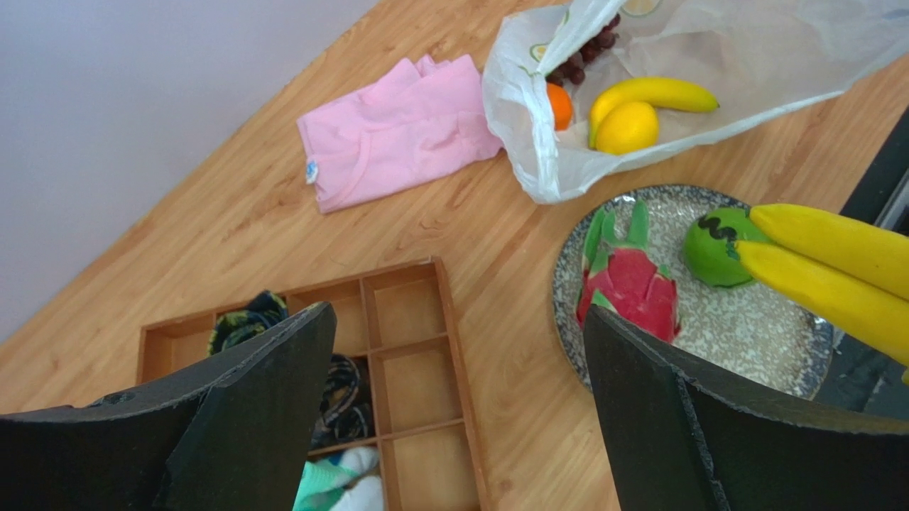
First claim: the yellow banana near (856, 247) is nearer the camera than the lemon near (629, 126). Second claim: the lemon is nearer the camera than the yellow banana. Which is false, the first claim or the second claim?
the second claim
To keep clear of the lemon, should the operator jog the gripper to the left or right, as seen in the camera image?
left
In a Ken Burns effect going from the lemon to the yellow banana, does the view drift left or right?
right
If an outpainting tool extended the scene outward past the dragon fruit near (629, 286), away from the yellow banana, which border would grow, right or left?
left
Would a camera move just long enough to touch the lemon be too short to touch the yellow banana?
no
